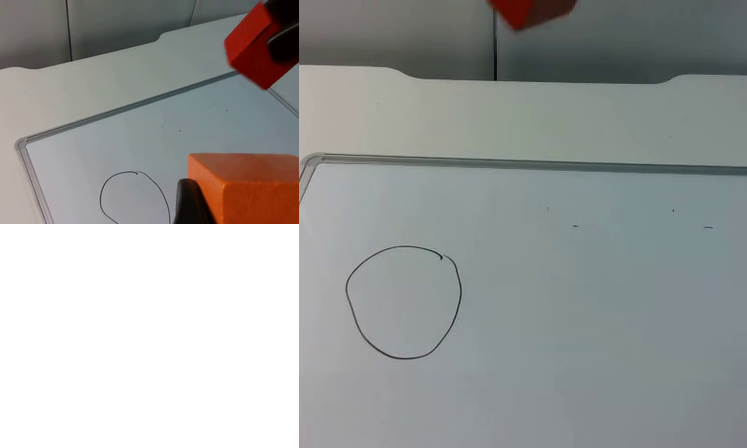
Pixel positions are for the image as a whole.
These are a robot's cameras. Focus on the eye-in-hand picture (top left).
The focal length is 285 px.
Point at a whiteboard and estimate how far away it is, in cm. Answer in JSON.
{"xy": [196, 140], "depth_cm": 57.8}
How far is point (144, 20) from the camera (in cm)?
82.3
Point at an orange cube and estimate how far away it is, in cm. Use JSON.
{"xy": [247, 179], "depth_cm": 9.3}
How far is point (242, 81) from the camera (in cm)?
73.2
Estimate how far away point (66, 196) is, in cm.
46.6
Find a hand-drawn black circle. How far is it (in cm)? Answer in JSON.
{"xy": [105, 198], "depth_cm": 47.1}
